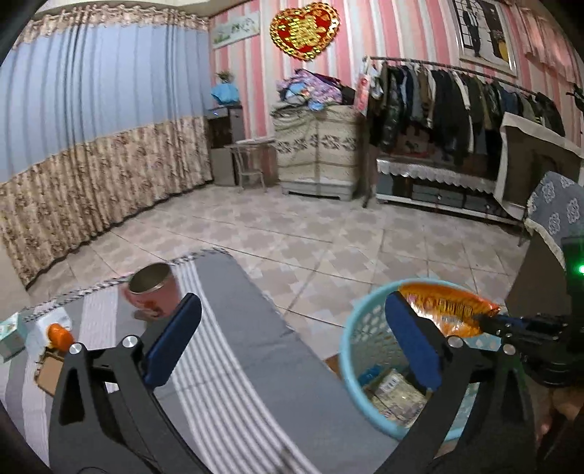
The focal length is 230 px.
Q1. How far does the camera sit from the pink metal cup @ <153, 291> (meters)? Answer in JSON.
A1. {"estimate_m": 0.247}

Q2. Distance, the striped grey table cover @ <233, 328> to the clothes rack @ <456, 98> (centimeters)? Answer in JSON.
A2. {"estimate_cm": 196.2}

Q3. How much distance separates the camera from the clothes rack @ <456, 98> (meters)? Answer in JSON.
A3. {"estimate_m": 1.143}

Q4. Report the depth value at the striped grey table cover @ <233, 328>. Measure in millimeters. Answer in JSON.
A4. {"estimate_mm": 279}

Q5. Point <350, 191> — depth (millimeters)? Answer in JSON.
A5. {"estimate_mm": 1987}

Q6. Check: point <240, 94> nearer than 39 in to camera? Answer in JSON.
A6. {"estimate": false}

